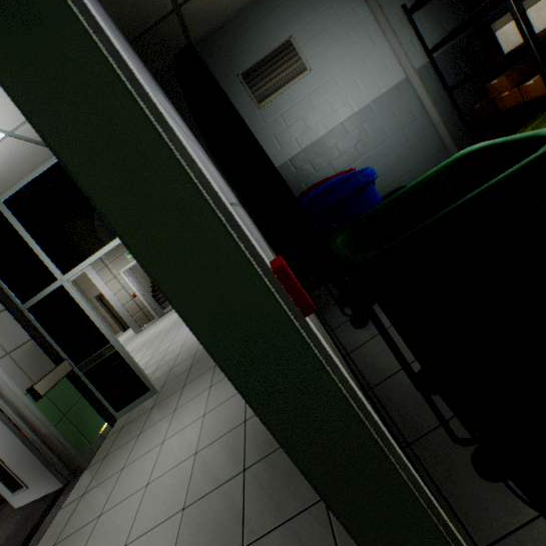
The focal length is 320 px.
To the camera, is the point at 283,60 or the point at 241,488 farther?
the point at 283,60

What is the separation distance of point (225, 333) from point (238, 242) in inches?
8.1

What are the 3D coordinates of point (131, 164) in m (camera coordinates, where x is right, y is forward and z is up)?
(-0.29, 0.64, 0.22)

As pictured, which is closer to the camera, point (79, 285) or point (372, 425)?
point (372, 425)

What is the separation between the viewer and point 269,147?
392 cm

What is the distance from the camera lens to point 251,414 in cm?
270

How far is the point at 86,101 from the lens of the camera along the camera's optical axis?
61 cm

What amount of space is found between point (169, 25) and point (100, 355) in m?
4.08

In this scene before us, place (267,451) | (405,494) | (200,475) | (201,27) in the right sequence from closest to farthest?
(405,494)
(267,451)
(200,475)
(201,27)

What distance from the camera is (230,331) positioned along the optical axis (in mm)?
723

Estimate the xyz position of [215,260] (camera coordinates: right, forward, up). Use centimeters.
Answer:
(-12, 69, 3)

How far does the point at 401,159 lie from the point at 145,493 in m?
4.41

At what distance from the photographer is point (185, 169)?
2.12ft

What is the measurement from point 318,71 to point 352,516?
4.24 meters

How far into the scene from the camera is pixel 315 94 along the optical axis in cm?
383

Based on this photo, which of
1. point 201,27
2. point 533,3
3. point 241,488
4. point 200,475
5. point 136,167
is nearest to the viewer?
point 136,167

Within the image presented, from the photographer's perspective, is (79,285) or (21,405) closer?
(21,405)

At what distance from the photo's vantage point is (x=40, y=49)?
0.58 m

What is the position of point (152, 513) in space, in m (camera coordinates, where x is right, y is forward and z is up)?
(-0.87, 2.37, -1.74)

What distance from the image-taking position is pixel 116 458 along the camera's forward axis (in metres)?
3.54

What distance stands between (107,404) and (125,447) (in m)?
1.17

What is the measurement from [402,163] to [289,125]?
1518 millimetres

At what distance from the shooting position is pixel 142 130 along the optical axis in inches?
24.6
